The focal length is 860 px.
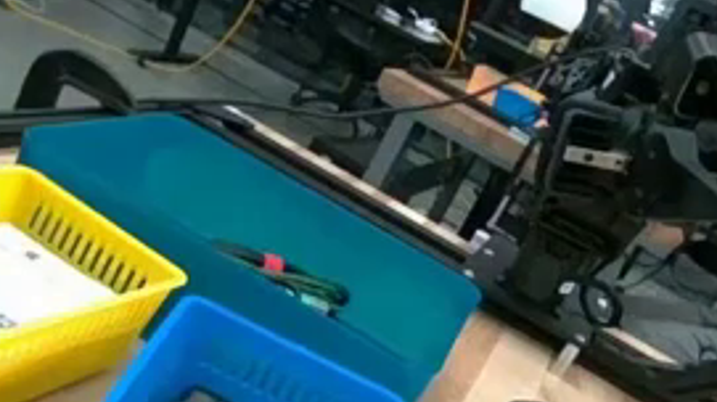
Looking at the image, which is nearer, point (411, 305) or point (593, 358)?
point (411, 305)

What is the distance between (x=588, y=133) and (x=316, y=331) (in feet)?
0.86

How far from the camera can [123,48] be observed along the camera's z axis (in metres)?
4.76

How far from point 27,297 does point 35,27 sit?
4515 millimetres

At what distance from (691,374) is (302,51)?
4218 millimetres

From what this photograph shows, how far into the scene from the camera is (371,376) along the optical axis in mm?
413

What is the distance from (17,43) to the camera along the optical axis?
410.3 cm

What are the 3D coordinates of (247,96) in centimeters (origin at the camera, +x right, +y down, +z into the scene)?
(-62.1, -56.6, 477.5)

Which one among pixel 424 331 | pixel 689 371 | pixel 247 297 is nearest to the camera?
pixel 247 297

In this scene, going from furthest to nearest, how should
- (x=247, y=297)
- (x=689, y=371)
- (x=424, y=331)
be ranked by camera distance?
1. (x=689, y=371)
2. (x=424, y=331)
3. (x=247, y=297)

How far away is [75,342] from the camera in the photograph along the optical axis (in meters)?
0.34

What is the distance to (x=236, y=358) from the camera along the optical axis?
0.39 m

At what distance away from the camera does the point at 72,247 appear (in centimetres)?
41.7

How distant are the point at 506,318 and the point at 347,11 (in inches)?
152.56

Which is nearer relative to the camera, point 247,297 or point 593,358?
point 247,297

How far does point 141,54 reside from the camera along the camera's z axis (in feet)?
15.68

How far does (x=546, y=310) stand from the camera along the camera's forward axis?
76.3 cm

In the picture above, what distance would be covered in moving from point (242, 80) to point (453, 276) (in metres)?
4.44

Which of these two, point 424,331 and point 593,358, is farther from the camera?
point 593,358

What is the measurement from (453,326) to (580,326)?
0.25 m

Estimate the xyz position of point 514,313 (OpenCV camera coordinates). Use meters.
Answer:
(0.135, 0.099, 0.756)

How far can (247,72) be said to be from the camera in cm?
488.8

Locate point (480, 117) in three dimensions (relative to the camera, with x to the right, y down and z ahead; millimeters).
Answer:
(299, -203, 2221)
